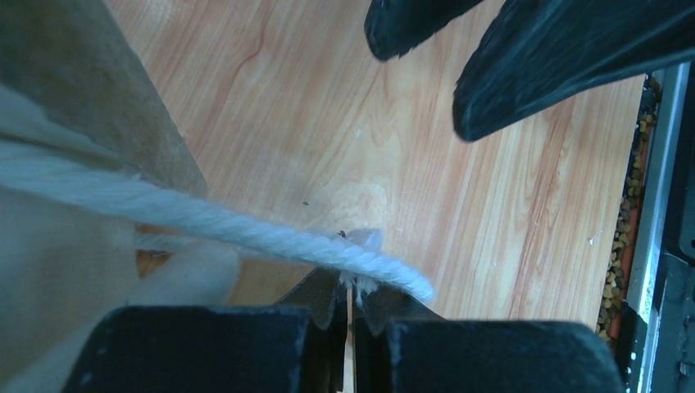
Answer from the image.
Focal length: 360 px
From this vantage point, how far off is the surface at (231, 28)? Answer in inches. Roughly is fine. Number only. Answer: 7
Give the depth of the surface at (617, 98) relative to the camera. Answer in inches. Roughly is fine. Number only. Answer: 10
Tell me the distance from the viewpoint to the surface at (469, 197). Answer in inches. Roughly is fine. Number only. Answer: 8
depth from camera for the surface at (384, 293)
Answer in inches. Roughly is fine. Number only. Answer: 3
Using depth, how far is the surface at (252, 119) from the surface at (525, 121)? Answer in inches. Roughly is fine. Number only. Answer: 6
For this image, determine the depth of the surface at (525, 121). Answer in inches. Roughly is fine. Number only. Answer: 9
